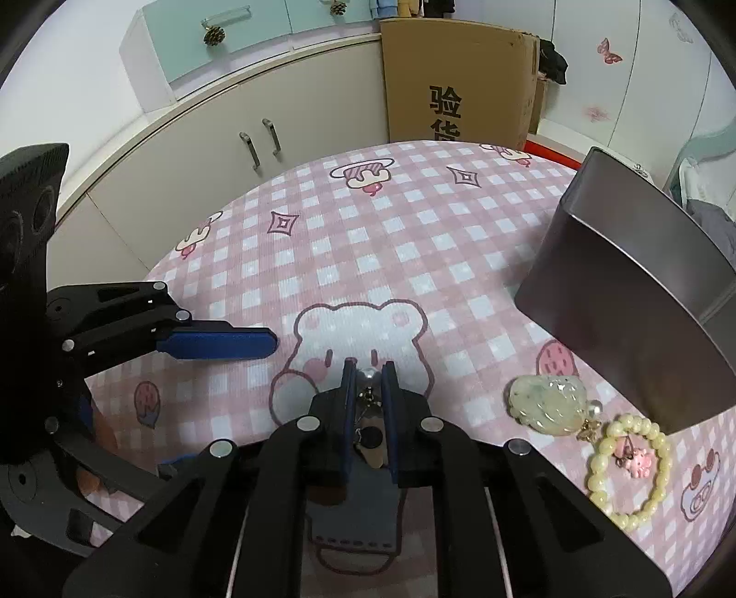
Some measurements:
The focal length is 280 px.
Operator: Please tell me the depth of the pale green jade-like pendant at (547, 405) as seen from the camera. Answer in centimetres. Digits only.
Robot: 10.1
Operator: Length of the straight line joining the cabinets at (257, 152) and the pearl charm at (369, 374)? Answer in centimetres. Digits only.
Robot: 64.1
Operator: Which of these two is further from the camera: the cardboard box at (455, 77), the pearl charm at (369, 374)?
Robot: cardboard box
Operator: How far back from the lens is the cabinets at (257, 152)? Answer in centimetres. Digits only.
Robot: 56.9
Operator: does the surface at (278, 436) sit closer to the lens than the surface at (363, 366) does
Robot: Yes
